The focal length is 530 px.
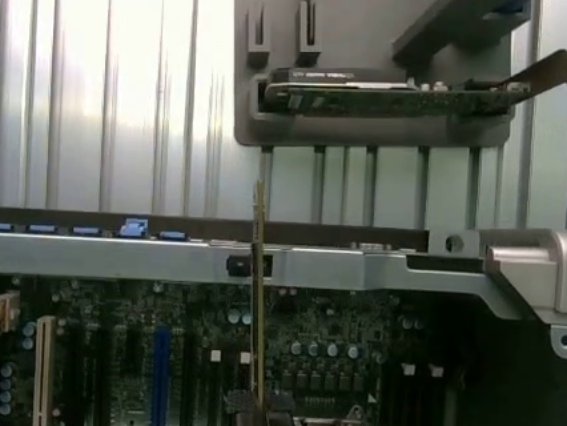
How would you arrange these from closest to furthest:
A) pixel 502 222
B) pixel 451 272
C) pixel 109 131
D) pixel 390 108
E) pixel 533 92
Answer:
pixel 451 272, pixel 533 92, pixel 390 108, pixel 109 131, pixel 502 222

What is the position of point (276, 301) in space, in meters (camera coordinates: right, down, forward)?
(-0.006, 0.064, 0.374)

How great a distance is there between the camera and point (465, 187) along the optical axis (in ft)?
1.37

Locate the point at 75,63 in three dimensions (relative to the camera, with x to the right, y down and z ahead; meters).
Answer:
(-0.154, -0.111, 0.382)

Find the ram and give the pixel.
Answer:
(258, 310)

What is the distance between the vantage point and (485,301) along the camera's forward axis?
25.4 cm

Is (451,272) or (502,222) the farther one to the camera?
(502,222)

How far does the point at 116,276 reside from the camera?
217 millimetres

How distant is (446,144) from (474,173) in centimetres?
3.2

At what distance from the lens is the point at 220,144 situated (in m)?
0.39

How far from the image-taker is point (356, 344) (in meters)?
0.38

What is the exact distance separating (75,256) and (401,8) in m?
0.31

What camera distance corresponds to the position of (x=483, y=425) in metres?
0.34

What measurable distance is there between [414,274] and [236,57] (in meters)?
0.22

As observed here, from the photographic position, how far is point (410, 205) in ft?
1.35

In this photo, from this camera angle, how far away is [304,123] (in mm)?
393

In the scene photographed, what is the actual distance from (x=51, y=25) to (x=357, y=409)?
36.1 centimetres

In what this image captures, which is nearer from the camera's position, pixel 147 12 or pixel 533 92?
pixel 533 92
